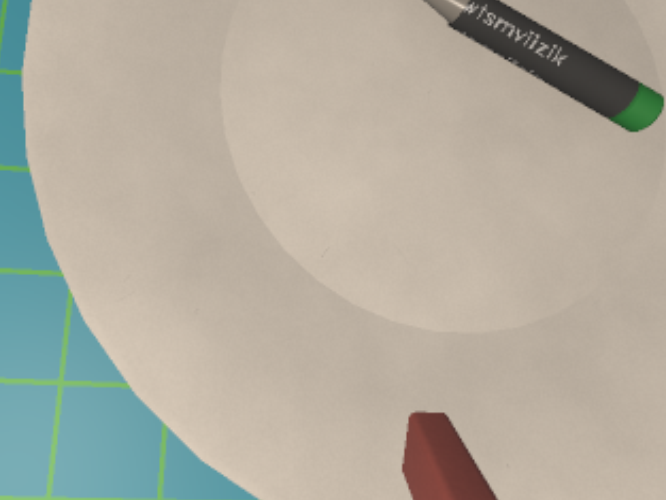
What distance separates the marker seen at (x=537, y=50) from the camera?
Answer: 187 mm
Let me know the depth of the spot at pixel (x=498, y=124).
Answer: 197 mm
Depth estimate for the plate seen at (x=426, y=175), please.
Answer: 190 mm
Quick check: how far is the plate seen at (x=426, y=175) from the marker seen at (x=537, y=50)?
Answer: 51 mm
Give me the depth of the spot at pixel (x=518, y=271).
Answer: 196 mm
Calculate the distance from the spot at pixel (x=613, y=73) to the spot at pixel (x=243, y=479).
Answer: 159 mm
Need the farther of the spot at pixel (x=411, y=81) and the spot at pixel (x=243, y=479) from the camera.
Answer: The spot at pixel (x=411, y=81)
